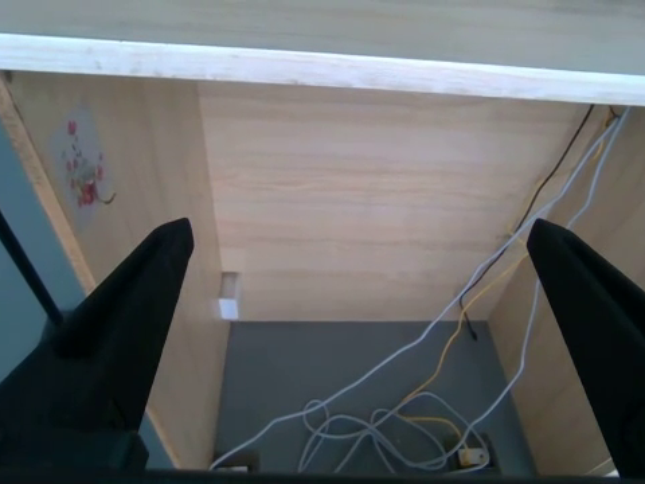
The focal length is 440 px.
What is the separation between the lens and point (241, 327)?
1.196 m

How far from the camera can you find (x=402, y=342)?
120.1cm

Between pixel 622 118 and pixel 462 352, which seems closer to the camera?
pixel 622 118

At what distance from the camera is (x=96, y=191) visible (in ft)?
1.191

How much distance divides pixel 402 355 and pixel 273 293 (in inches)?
15.15

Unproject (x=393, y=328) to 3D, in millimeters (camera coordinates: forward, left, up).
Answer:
(1226, -197, -247)

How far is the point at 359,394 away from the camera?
3.624ft

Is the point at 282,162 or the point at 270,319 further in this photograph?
the point at 270,319

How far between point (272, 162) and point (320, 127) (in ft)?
0.382

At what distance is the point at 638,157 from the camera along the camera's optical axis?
0.757 metres

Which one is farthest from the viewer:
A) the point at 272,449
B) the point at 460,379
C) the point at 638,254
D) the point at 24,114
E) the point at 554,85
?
the point at 460,379

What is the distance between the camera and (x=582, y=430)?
88.4cm

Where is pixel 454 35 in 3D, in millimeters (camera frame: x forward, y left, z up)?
(238, -71, 111)

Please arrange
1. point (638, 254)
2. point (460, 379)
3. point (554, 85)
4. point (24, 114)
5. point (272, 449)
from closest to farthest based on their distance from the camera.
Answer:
point (554, 85)
point (24, 114)
point (638, 254)
point (272, 449)
point (460, 379)

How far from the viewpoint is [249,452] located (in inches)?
39.68

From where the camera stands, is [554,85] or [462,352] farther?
[462,352]

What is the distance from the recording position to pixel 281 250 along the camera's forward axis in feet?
3.363

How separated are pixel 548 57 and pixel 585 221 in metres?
0.782

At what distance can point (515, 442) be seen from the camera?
106.5 cm

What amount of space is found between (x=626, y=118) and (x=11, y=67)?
91.0cm

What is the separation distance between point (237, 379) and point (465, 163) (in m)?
0.746

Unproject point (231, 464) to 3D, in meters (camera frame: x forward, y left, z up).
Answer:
(0.998, 0.208, -0.511)

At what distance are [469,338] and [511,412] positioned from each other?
21.3cm
